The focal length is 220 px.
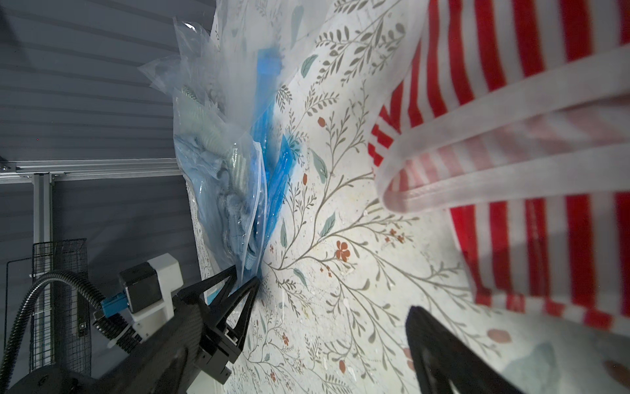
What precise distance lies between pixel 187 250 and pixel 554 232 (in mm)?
890

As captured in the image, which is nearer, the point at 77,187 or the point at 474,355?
the point at 474,355

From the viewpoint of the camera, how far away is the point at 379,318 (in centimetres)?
14.8

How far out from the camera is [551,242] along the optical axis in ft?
0.248

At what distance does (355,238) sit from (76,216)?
88.9cm

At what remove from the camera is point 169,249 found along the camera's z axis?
2.496 ft

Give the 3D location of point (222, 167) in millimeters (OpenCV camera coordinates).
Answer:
(-115, -33, 309)

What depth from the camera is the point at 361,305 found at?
0.528 ft

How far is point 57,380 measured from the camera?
166 millimetres

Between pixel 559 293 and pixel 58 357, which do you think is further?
pixel 58 357

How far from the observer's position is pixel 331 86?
164 mm

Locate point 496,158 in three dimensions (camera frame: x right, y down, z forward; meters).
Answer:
(0.077, -0.013, 0.088)

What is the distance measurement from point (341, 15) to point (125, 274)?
0.270 meters

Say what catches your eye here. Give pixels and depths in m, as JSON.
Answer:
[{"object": "red-and-white striped garment", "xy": [511, 51], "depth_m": 0.077}]

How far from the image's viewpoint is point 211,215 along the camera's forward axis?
376mm

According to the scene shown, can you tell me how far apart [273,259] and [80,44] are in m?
0.496

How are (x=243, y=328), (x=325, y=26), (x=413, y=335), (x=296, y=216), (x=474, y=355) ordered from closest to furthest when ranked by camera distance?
(x=474, y=355), (x=413, y=335), (x=325, y=26), (x=296, y=216), (x=243, y=328)

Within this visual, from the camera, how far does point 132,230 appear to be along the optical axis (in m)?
0.727
